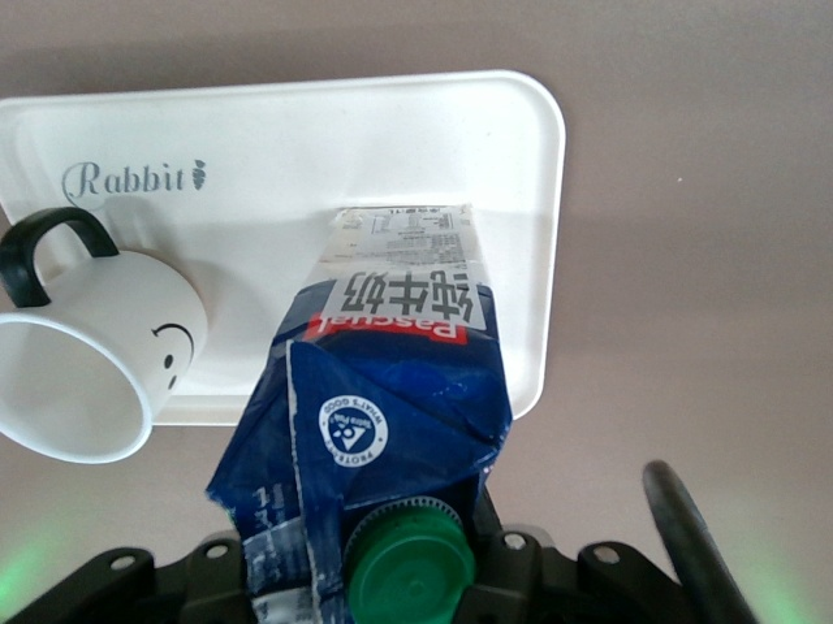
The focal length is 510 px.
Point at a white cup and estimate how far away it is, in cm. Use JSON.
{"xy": [122, 319], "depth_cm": 24.8}
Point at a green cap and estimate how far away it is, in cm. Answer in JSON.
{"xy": [409, 566], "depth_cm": 11.0}
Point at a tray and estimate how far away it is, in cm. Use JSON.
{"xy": [224, 182], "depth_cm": 27.3}
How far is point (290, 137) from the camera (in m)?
0.259
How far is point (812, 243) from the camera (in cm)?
27.7
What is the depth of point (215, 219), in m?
0.284
